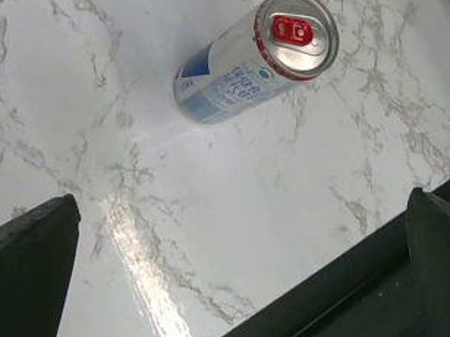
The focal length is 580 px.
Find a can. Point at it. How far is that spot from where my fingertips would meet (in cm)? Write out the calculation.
Where the fingertips would meet: pixel (238, 207), depth ≈ 14.9 cm
Can: pixel (282, 46), depth ≈ 31.1 cm
Ahead = object depth - fingertip depth = 31.1 - 14.9 = 16.2 cm
Right of the fingertips ≈ 2.2 cm
Down from the fingertips ≈ -6.7 cm
Straight-line distance = √(ahead² + right² + down²) = √(16.2² + 2.2² + (-6.7)²) = 17.7 cm
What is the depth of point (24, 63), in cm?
37.5
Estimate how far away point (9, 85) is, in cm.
36.8
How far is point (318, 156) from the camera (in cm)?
47.2
